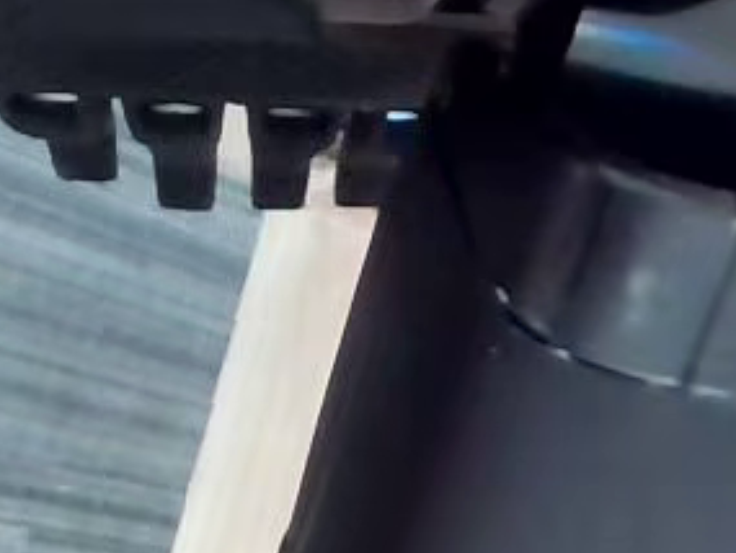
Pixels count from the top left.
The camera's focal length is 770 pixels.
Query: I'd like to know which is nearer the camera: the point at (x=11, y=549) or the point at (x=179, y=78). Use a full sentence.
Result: Between the point at (x=11, y=549) and the point at (x=179, y=78), the lens is nearest to the point at (x=179, y=78).
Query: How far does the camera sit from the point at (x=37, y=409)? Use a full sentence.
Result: From the lens, the point at (x=37, y=409) is about 22 inches away.
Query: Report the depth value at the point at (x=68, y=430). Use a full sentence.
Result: In this image, the depth of the point at (x=68, y=430) is roughly 22 inches.
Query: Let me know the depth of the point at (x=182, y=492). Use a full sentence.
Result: The picture puts the point at (x=182, y=492) at a depth of 24 inches.
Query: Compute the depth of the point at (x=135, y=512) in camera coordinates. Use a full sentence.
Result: The range from the camera to the point at (x=135, y=512) is 23 inches.
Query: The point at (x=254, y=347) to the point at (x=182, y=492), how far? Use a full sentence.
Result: The real-world distance between the point at (x=254, y=347) and the point at (x=182, y=492) is approximately 5 inches.
